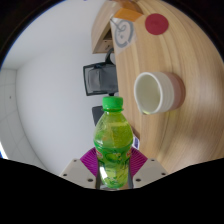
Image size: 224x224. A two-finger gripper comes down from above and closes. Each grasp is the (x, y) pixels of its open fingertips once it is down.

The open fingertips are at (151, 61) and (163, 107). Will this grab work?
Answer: No

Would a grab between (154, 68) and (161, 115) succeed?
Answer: Yes

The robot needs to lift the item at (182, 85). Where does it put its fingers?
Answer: [[153, 68], [160, 116]]

